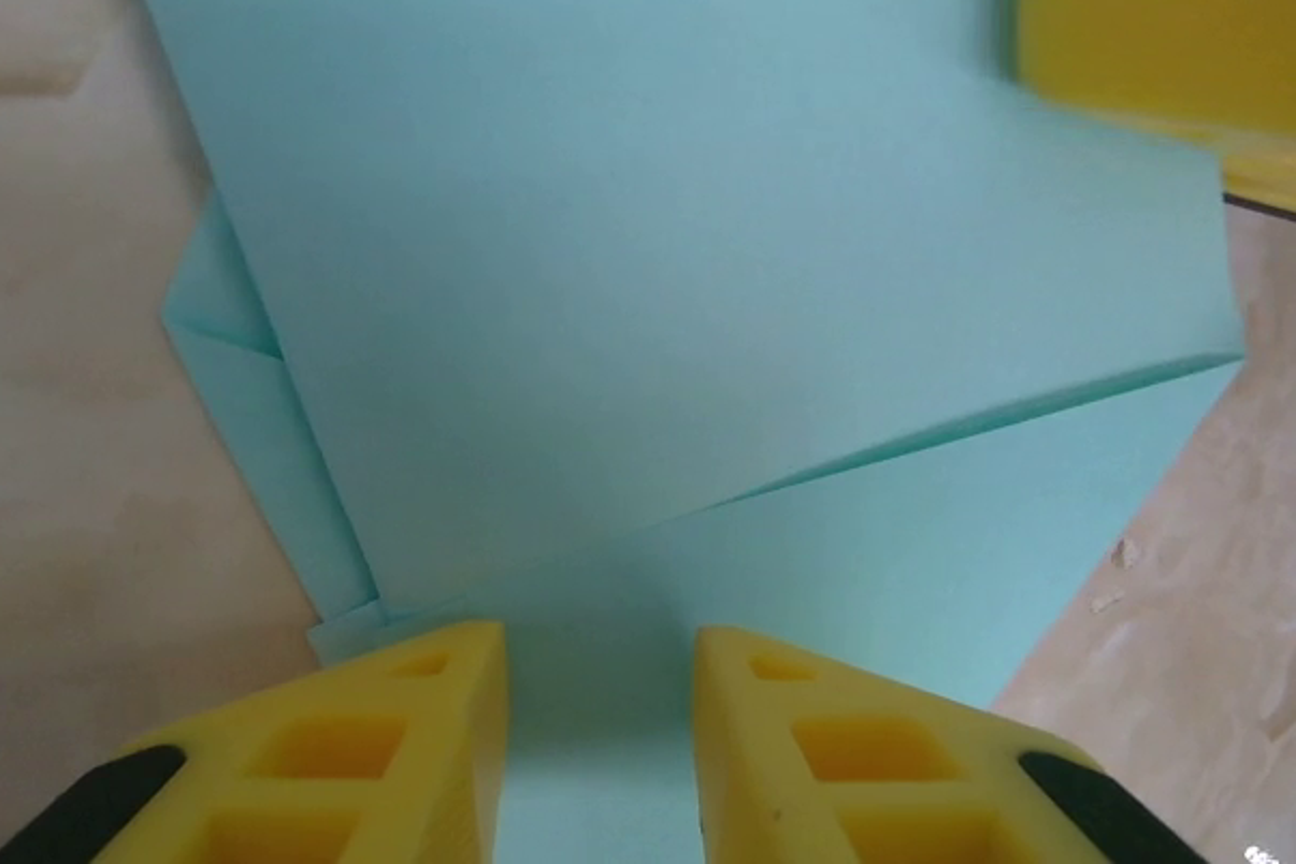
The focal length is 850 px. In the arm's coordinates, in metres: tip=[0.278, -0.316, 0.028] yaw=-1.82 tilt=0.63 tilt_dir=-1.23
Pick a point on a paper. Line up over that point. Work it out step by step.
Paper: at (648, 198)
Spot straight below the gripper: (569, 638)
Offset right in the image ≈ 0.008 m
Offset up in the image ≈ 0.051 m
Image right, in the arm's axes = (cos(yaw), sin(yaw)) = (cos(-1.82), sin(-1.82)) = (-0.247, -0.969)
Image up, in the arm's axes = (-sin(yaw), cos(yaw)) = (0.969, -0.247)
Move = offset right * image right + offset up * image up = 0.008 * (-0.247, -0.969) + 0.051 * (0.969, -0.247) = (0.047, -0.020) m
Target = tip + move = (0.278, -0.316) + (0.047, -0.020) = (0.325, -0.336) m
Length of the move = sqrt(0.047^2 + (-0.020)^2) = 0.051 m
Lined up before moving (within 0.02 m)? 0.051 >= 0.02, so no
